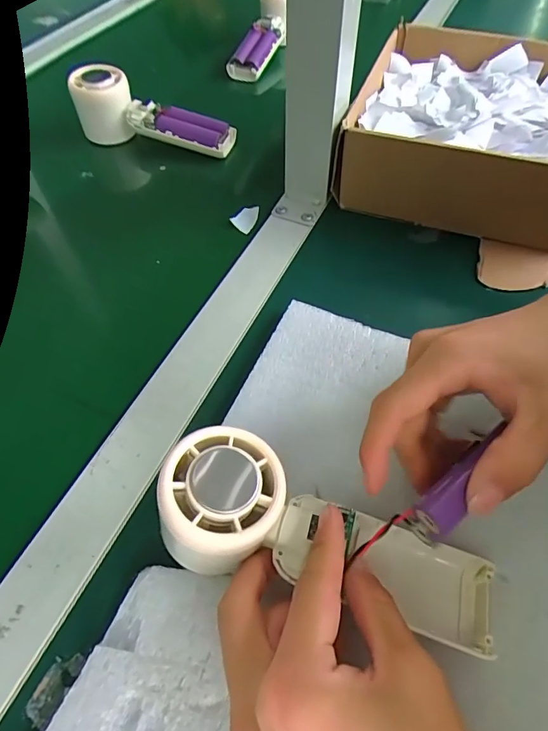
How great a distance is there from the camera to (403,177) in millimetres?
345

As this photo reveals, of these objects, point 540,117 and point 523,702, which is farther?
point 540,117

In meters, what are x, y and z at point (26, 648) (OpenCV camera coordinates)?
(-0.121, 0.139, 0.216)

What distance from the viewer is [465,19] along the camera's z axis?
0.777 metres

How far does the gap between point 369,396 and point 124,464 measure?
15.7 cm

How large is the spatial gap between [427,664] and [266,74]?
1.932 ft

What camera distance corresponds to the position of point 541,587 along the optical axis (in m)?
0.219

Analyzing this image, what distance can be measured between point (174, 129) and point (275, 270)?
205 mm

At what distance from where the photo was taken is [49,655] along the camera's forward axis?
21.5 centimetres

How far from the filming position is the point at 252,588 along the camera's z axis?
0.624 ft

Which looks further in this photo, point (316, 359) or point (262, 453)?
point (316, 359)

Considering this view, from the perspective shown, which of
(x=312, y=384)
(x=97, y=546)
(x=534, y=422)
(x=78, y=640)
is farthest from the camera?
(x=312, y=384)

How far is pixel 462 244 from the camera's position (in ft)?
1.199

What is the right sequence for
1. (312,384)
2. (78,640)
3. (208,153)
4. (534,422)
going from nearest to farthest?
(534,422)
(78,640)
(312,384)
(208,153)

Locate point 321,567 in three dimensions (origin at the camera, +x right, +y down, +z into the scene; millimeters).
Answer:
(19, 81, 177)

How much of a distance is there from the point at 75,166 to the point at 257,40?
0.285m

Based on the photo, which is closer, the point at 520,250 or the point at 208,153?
the point at 520,250

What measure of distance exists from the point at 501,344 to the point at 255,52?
55.6 centimetres

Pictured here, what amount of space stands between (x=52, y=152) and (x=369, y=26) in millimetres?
671

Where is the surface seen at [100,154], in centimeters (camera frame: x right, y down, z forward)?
(-18.9, -23.0, 48.1)

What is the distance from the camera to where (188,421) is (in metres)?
0.282

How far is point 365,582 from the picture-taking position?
0.614 ft

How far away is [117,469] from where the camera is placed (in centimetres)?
26.5
